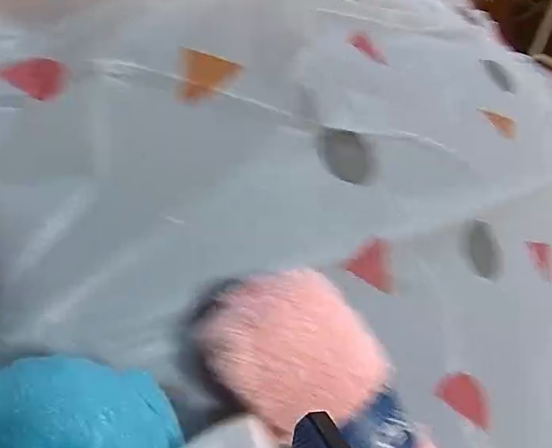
Question: i need the depth for the spot at pixel <134, 105>
Report lengths in cm.
Answer: Around 18 cm.

Question: i need the depth for the spot at pixel <32, 287>
Report lengths in cm.
Answer: Around 15 cm.

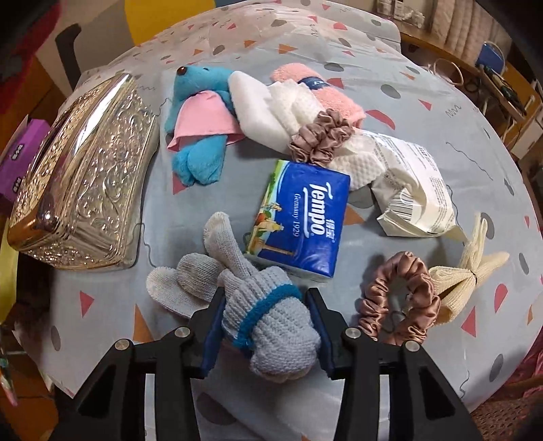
Question: i need the depth for the spot at pixel <297, 248>
Report lengths in cm.
Answer: Around 12 cm.

Question: i need the depth for the spot at pixel <167, 328>
Report lengths in cm.
Answer: Around 13 cm.

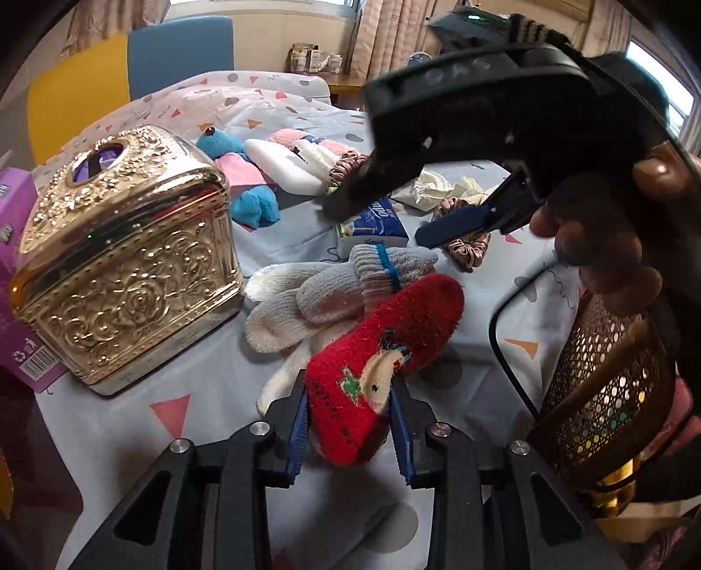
Question: i need the depth for the spot at pixel <325, 101>
Report lengths in cm.
Answer: Around 64 cm.

Question: i need the depth for the spot at pixel <199, 503>
Report lengths in cm.
Answer: Around 5 cm.

